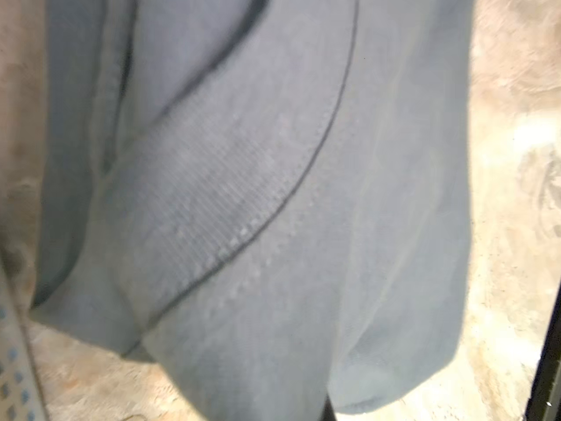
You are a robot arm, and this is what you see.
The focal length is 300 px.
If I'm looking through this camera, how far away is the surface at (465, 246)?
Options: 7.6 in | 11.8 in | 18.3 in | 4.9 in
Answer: 7.6 in
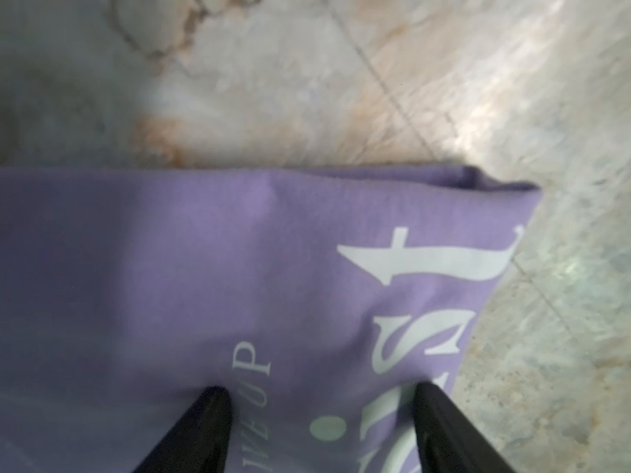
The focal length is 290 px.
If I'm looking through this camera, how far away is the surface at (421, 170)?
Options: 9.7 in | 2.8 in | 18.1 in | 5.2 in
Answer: 2.8 in
